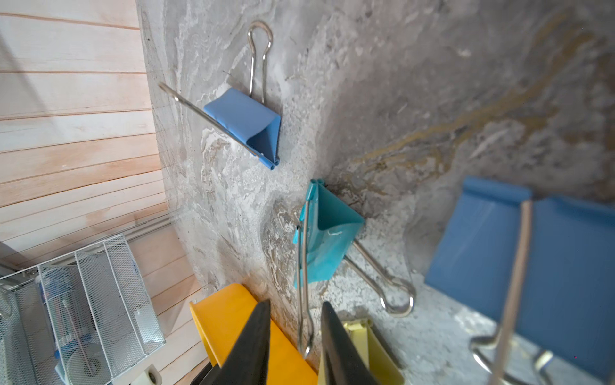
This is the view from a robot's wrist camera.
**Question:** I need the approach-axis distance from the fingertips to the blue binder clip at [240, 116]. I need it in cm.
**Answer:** Around 6.7 centimeters

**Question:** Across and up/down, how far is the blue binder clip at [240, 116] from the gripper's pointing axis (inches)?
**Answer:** 1.3 inches left / 2.6 inches up

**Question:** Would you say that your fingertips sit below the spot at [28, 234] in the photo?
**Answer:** Yes

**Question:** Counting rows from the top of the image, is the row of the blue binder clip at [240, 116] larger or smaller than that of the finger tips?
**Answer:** Smaller

